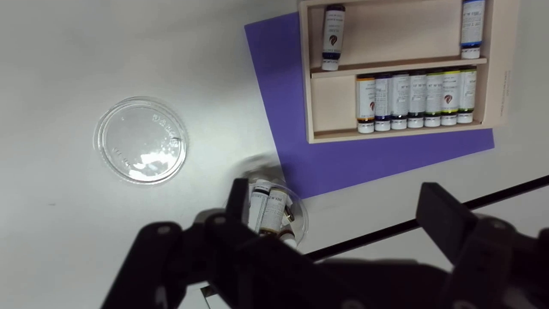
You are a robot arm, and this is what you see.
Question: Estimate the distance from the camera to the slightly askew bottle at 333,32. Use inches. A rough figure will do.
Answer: The slightly askew bottle at 333,32 sits 16 in from the camera.

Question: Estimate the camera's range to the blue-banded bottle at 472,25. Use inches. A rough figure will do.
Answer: The picture puts the blue-banded bottle at 472,25 at a depth of 16 in.

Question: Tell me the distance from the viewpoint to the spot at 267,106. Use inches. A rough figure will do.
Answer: Looking through the camera, the spot at 267,106 is about 17 in away.

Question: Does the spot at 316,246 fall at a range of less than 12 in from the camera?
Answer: no

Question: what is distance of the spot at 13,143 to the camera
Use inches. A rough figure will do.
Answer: The spot at 13,143 appears at a camera distance of 16 in.

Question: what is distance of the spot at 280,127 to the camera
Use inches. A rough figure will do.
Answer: The z-distance from the camera to the spot at 280,127 is 18 in.

